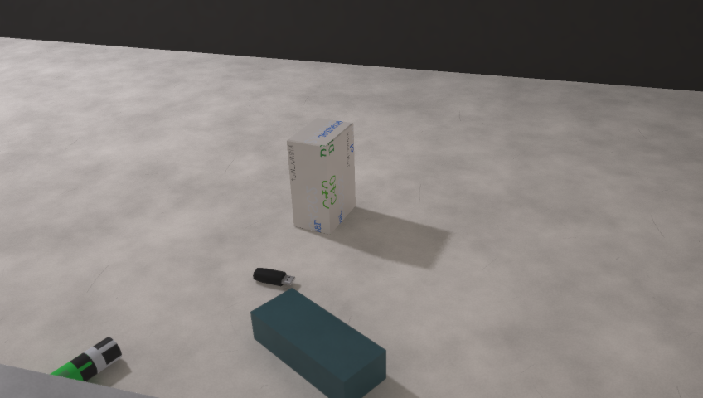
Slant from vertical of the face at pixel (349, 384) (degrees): 1 deg
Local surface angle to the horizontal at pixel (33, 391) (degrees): 22 deg
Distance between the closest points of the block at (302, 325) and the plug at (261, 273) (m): 0.025 m
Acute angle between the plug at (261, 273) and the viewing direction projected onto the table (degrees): 70 deg
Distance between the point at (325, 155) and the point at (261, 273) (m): 0.094 m
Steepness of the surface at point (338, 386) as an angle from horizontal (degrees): 90 deg
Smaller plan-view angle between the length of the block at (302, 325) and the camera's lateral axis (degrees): 45 deg
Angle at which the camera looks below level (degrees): 29 deg
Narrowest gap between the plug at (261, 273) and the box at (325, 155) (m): 0.061 m
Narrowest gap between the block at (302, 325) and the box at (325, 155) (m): 0.093 m
